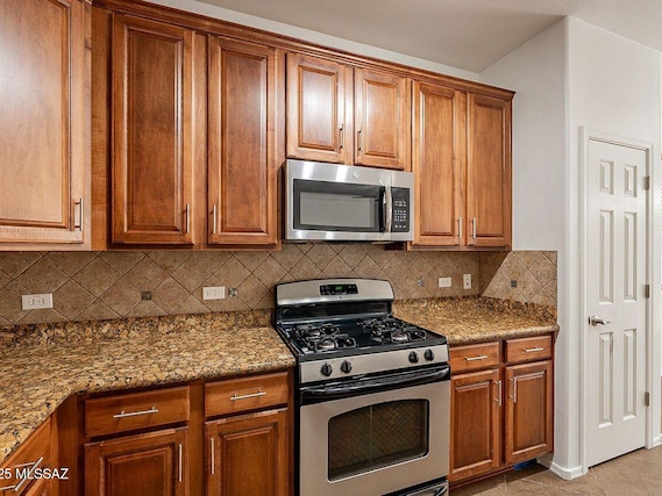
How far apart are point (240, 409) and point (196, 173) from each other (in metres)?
1.13

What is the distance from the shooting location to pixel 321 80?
2.11m

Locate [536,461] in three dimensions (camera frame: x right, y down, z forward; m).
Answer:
(1.35, 1.40, 2.39)

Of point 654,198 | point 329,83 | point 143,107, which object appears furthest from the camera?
point 654,198

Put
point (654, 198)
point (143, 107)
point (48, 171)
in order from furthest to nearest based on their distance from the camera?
point (654, 198), point (143, 107), point (48, 171)

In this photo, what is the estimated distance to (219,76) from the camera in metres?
1.89

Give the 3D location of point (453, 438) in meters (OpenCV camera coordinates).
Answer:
(0.68, 1.06, 2.04)

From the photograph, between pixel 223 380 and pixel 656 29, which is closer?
pixel 223 380

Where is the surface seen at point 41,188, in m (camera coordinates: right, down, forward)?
(-1.10, -0.23, 1.44)

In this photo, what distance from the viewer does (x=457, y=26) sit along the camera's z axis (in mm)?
2360

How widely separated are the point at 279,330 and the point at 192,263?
0.64 metres

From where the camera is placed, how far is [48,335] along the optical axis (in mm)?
1874

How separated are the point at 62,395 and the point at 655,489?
3.05 m

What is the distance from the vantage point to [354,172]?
2.10 meters

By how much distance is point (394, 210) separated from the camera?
219 centimetres

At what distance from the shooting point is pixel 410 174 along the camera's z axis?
2.24 meters

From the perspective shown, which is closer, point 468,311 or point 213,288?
point 213,288

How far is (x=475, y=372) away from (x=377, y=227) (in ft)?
3.30

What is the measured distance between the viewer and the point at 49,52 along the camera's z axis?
1.48 metres

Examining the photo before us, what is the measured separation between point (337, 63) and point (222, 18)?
2.48 ft

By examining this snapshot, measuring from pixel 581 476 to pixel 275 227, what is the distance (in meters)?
2.40

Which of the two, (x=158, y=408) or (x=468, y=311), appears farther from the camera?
(x=468, y=311)

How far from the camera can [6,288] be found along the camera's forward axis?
1.82m
